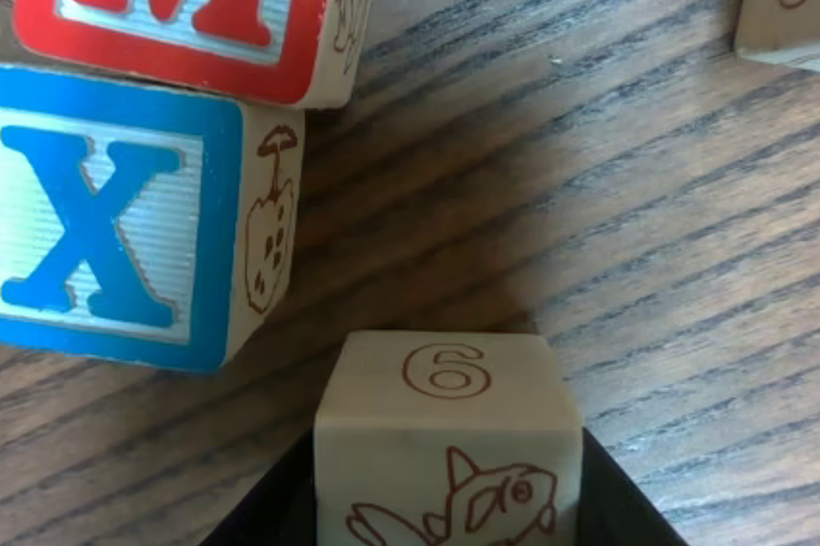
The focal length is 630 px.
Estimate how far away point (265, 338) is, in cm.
10.1
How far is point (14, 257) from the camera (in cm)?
6.6
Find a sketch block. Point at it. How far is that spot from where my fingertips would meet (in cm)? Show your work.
Where the fingertips would meet: at (430, 460), depth ≈ 9.5 cm
Sketch block: at (448, 440), depth ≈ 7.1 cm
Ahead = object depth - fingertip depth = 7.1 - 9.5 = -2.4 cm
Right of the fingertips ≈ 0.2 cm
Down from the fingertips ≈ -1.1 cm
Distance = sqrt(ahead^2 + right^2 + down^2) = sqrt((-2.4)^2 + 0.2^2 + (-1.1)^2) = 2.6 cm
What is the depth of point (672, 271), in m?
0.098
